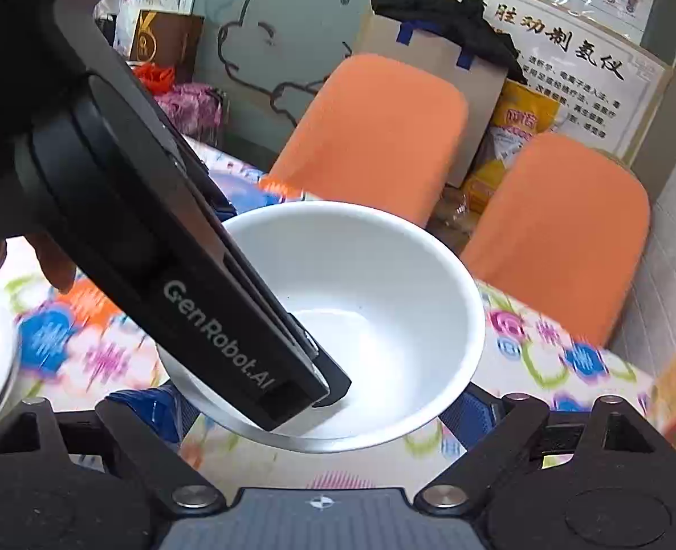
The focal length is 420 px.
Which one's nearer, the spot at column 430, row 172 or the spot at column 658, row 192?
the spot at column 430, row 172
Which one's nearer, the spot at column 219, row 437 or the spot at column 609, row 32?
the spot at column 219, row 437
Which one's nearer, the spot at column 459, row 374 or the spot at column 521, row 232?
the spot at column 459, row 374
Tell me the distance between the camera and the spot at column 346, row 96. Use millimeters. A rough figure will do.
890 millimeters
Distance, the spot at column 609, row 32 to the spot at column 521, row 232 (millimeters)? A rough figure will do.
729 millimeters
